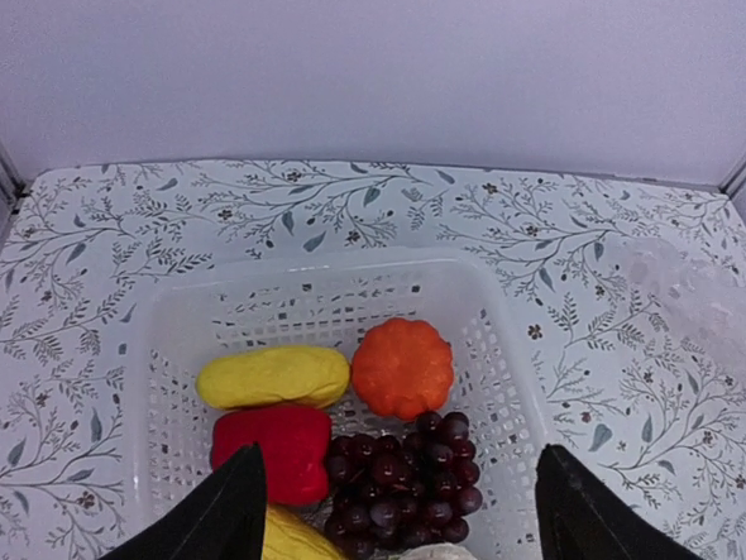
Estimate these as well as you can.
Input: Quick one, camera's view: which side of the red pepper @ (291, 432) is farther from the gripper, right or left?
Output: left
Input: Is the red pepper @ (291, 432) in the direction the gripper goes when it moves right in the camera image?
Output: no
